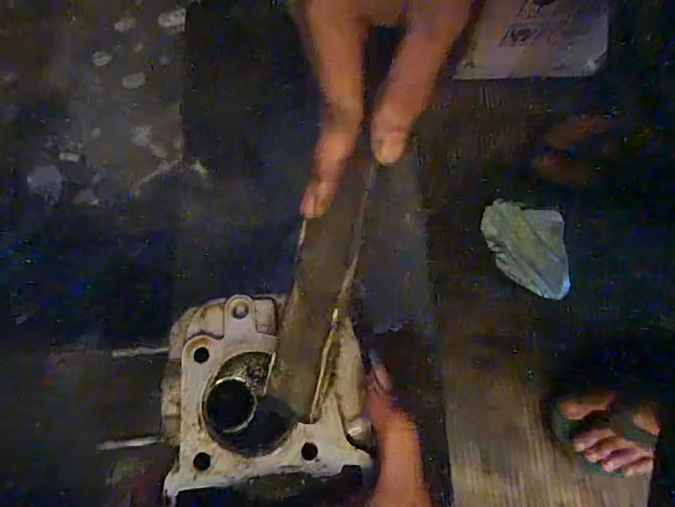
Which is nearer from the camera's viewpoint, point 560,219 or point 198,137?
point 198,137

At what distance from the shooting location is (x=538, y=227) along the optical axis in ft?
1.796

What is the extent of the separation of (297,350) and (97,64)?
25.9 cm

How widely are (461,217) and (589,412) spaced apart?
271 millimetres

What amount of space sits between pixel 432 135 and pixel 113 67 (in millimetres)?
340

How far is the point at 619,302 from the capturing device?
519 mm

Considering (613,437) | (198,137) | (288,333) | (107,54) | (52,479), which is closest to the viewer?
(288,333)

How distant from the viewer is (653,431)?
1.565 feet

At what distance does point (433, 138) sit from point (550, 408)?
348 mm

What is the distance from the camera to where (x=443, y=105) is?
0.491 metres

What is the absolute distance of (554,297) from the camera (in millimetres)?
545

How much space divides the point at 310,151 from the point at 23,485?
30.9 cm

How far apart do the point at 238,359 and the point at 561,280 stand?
458 millimetres

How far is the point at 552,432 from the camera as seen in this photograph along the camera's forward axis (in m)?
0.506

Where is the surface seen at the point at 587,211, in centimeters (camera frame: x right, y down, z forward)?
(30.2, -5.1, 52.8)

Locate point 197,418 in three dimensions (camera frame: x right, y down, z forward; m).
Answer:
(-0.069, 0.081, 0.215)

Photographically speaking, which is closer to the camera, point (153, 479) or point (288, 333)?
point (288, 333)

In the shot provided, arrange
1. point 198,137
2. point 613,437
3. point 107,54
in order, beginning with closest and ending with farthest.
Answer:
point 107,54 < point 198,137 < point 613,437

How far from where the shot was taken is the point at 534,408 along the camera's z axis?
52.2 centimetres

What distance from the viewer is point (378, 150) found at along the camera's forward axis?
0.625 feet

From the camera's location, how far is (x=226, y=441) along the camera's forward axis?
0.701ft

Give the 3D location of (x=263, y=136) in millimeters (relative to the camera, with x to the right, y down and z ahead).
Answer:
(-62, -99, 369)

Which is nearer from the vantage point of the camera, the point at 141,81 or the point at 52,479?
the point at 52,479
